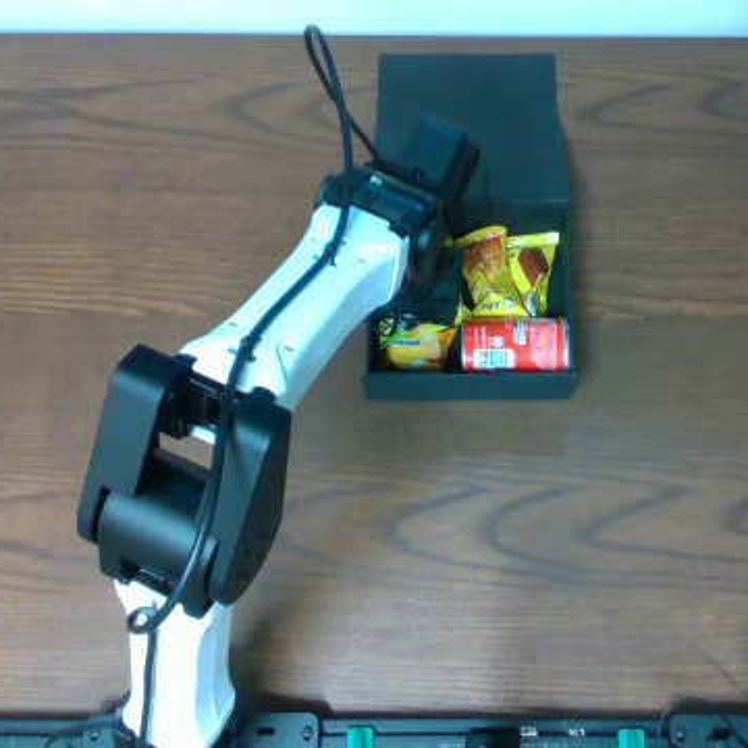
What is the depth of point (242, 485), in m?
0.480
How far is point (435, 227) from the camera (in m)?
0.644
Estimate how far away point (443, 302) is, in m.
0.814
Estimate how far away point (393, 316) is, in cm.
82.5
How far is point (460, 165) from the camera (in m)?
0.724
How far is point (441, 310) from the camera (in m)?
0.813
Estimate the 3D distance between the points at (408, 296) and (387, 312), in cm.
5.9
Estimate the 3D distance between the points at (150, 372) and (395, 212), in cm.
21.0
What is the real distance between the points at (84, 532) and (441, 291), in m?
0.386
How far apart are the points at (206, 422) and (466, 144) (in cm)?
32.1
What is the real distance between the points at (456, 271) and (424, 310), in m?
0.044
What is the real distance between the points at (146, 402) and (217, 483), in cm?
5.4
